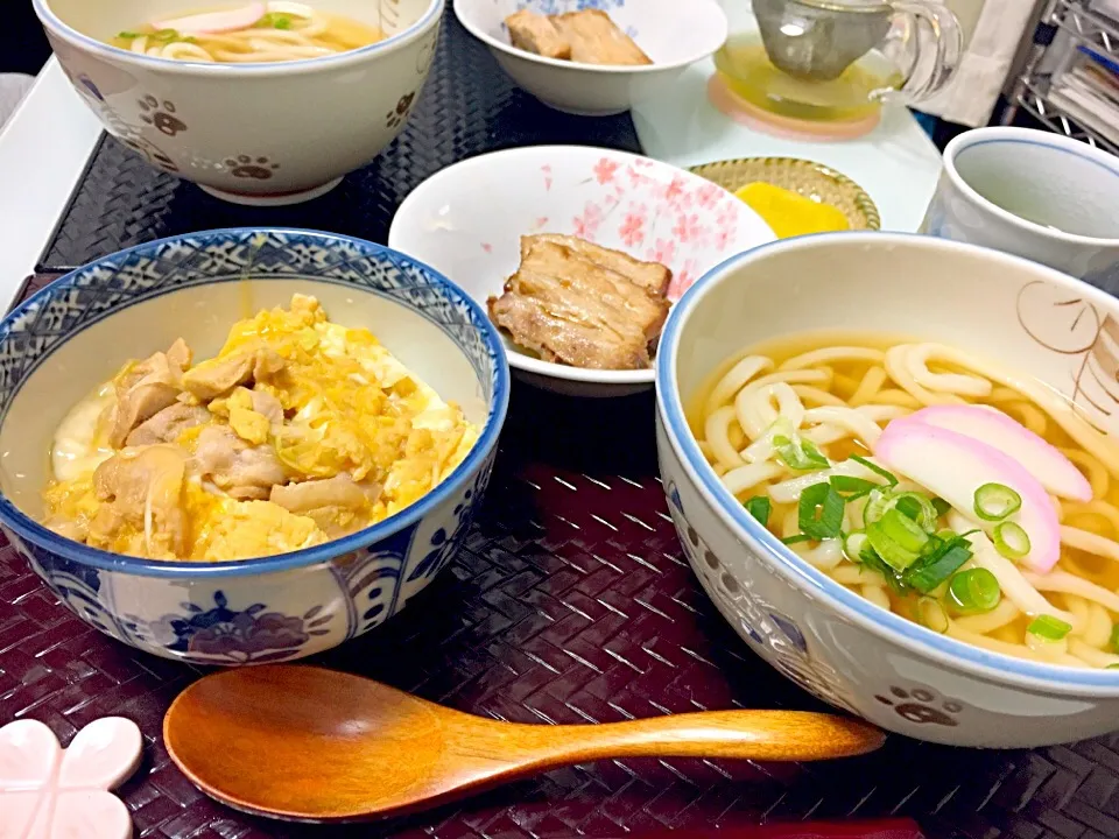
| the white ceramic bowl seen at (574, 205) estimated length | 5.7 inches |
| the braised pork belly piece seen at (584, 303) breadth | 2.2 inches |
| the sliced chicken piece seen at (143, 499) range from camera | 12.8 inches |
| the sliced chicken piece seen at (143, 499) real width | 1.1 inches |
